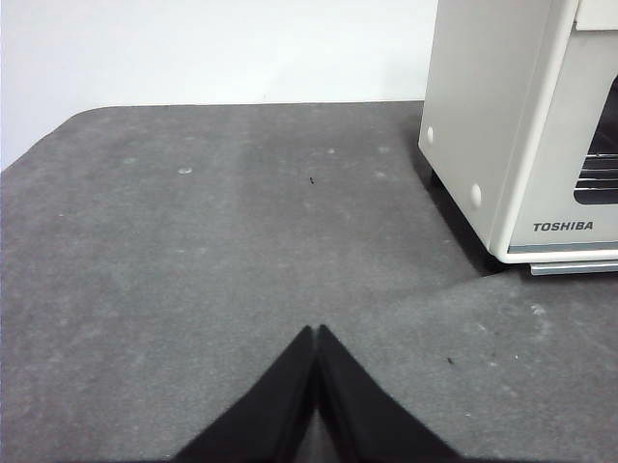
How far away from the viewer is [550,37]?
22.7cm

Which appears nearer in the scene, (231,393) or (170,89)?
(231,393)

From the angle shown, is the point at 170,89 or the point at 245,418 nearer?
the point at 245,418

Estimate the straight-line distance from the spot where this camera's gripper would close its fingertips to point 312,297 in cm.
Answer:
19.2

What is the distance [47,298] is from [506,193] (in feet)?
1.055

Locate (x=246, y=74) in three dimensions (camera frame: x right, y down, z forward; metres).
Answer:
(-0.108, -0.244, 0.681)

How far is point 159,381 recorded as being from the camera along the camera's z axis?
0.254 metres

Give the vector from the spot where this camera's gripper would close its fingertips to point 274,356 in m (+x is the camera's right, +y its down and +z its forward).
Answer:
(-0.026, 0.047, 0.146)

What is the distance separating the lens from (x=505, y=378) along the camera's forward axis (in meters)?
0.255

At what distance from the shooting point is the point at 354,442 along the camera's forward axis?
2.71 inches

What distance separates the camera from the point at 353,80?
0.696m

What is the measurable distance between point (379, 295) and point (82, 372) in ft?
0.639

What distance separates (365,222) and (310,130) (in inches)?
9.70

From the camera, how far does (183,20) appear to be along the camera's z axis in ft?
2.078

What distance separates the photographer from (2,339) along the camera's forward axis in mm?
281

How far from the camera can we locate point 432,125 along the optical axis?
1.390 ft

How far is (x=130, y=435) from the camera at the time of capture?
226 millimetres

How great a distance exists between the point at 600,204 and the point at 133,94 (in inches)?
25.34

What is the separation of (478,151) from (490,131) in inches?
0.87

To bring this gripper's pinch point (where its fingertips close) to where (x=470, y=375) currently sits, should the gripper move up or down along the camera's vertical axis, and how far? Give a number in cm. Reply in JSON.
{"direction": "down", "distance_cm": 5.4}

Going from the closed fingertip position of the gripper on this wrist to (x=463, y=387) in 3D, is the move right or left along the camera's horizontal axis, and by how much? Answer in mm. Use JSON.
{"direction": "right", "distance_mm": 82}

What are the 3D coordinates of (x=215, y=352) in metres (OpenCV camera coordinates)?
(-0.062, 0.075, 0.271)

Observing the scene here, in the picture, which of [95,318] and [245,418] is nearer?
[245,418]

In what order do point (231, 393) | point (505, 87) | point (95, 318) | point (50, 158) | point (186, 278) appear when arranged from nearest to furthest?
1. point (231, 393)
2. point (505, 87)
3. point (95, 318)
4. point (186, 278)
5. point (50, 158)

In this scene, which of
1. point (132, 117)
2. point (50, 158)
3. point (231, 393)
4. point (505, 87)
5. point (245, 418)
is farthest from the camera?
point (132, 117)

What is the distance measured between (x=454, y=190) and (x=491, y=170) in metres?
0.072

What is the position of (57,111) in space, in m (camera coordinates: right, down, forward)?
(-0.404, -0.189, 0.688)
